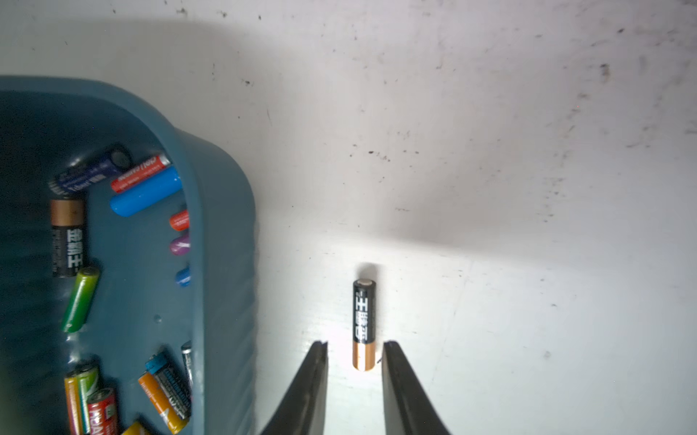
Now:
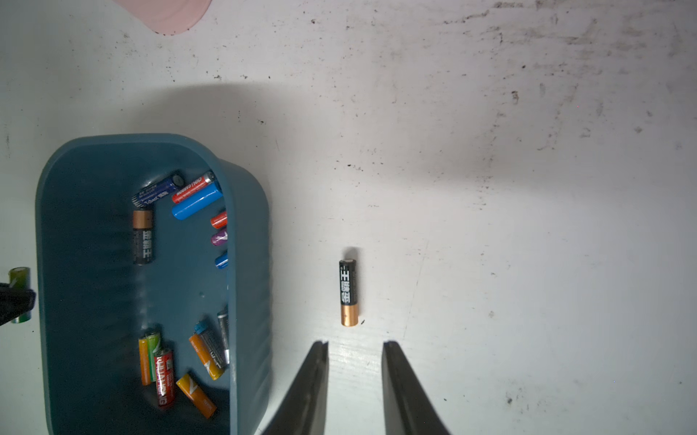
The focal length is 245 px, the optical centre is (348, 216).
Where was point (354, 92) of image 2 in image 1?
[384, 48]
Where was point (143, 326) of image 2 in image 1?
[72, 358]
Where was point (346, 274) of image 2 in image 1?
[364, 303]
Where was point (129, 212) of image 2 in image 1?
[45, 202]
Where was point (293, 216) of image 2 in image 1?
[290, 219]
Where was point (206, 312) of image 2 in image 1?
[164, 343]
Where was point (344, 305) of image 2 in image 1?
[359, 342]
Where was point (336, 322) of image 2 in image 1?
[345, 362]
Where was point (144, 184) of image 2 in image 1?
[69, 162]
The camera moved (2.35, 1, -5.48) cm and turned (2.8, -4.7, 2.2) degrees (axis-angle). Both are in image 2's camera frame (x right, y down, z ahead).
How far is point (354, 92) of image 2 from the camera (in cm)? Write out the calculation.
In image 1: (384, 48)
Lens distortion: small, but non-square pixels can throw off triangulation
Estimated depth ≈ 19.6 cm
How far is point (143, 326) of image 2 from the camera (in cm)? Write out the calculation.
In image 1: (72, 358)
Lens distortion: small, but non-square pixels can throw off triangulation
Estimated depth ≈ 23.8 cm
